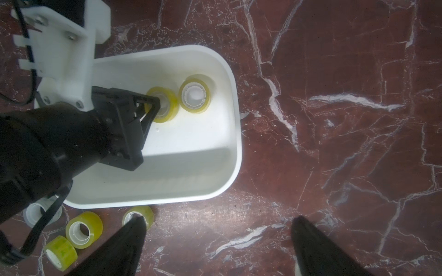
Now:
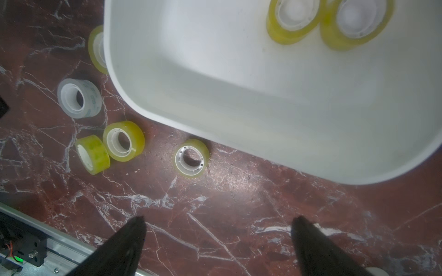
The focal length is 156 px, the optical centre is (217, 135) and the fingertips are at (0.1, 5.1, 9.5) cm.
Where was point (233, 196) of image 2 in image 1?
[182, 235]
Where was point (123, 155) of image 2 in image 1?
[86, 241]
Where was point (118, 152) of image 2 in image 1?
[81, 241]
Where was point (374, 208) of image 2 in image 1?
[276, 198]
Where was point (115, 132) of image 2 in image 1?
[75, 226]
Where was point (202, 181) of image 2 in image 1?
[155, 235]
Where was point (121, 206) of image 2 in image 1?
out of view
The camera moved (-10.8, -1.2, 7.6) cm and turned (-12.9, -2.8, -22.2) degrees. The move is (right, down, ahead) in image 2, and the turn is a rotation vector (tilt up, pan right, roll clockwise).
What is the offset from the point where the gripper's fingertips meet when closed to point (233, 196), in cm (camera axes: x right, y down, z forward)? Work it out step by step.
In image 1: (182, 235)
Lens distortion: small
Corrected for the turn = (182, 235) rotated by (12.9, 2.8, 22.2) degrees = (168, 175)
Shift in x = 168 − 233 = -65 px
Pixels from centre = 168 − 217 = -49 px
Depth = (focal length × move right − pixels from centre × move ahead) ÷ shift = (156 × (-10.8) − (-49) × 7.6) ÷ (-65) = (-1684.8 − (-372.4)) ÷ (-65) = -1312.4 ÷ (-65) = 20.2 cm
Right of the camera ≈ 2.1 cm
Down from the camera ≈ 7.3 cm
Offset = (right, down, depth) − fingertips = (2.1, 7.3, 20.2) − (0.1, 5.1, 9.5) = (2.0, 2.2, 10.7) cm
If I closed now, would that point be between the fingertips? no
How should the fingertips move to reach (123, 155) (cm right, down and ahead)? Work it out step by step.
In image 1: (86, 241)
Lens distortion: small
Corrected for the turn = (86, 241) rotated by (12.9, 2.8, 22.2) degrees = (88, 147)
Shift in x = 88 − 123 = -35 px
Pixels from centre = 88 − 217 = -129 px
Depth = (focal length × move right − pixels from centre × move ahead) ÷ shift = (156 × (-10.8) − (-129) × 7.6) ÷ (-35) = (-1684.8 − (-980.4)) ÷ (-35) = -704.4 ÷ (-35) = 20.1 cm
Right of the camera ≈ -12.1 cm
Down from the camera ≈ 2.4 cm
Offset = (right, down, depth) − fingertips = (-12.1, 2.4, 20.1) − (0.1, 5.1, 9.5) = (-12.2, -2.7, 10.6) cm
If I closed now, would that point be between the fingertips? no
